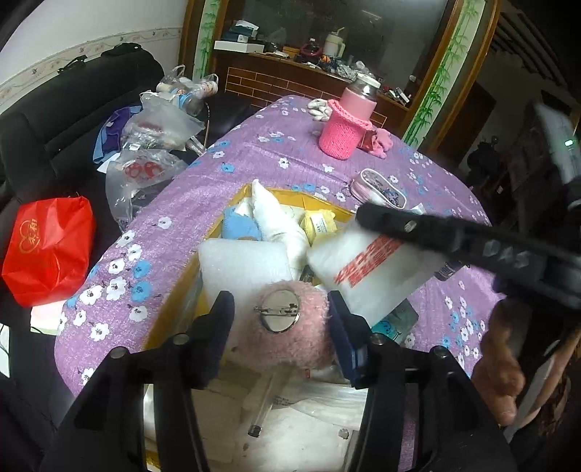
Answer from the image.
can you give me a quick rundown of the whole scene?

a black gripper is reaching into a yellowish box full of mixed items, around a fuzzy pink thing with a shiny oval badge. the box sits on a purple tablecloth with flowers on it, and a hand is visible at the right. there's a black sofa with a red bag and some plastic bags on the left, and a cluttered ledge at the back.

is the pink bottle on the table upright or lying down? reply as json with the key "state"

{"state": "upright"}

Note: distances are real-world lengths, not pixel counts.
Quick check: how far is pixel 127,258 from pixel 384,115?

about 52.3 inches

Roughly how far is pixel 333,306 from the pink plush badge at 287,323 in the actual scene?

about 0.9 inches

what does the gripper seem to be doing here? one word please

picking

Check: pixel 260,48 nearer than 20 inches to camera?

no

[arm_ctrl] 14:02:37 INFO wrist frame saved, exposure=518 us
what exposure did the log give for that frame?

518 us

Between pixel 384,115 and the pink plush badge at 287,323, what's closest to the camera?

the pink plush badge at 287,323

